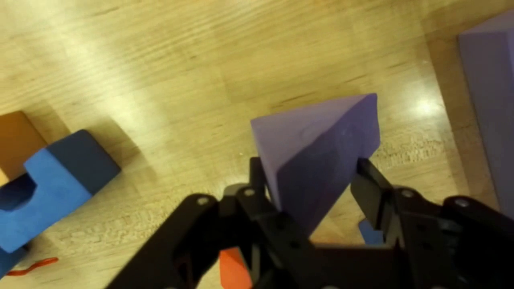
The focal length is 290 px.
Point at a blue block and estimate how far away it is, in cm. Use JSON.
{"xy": [72, 167], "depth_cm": 16.9}
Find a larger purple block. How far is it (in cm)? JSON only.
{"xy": [486, 42], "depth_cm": 14.8}
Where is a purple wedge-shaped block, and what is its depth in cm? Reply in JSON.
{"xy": [313, 139], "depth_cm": 13.9}
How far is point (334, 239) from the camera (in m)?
0.22
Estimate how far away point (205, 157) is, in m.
0.20
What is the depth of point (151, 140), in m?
0.20
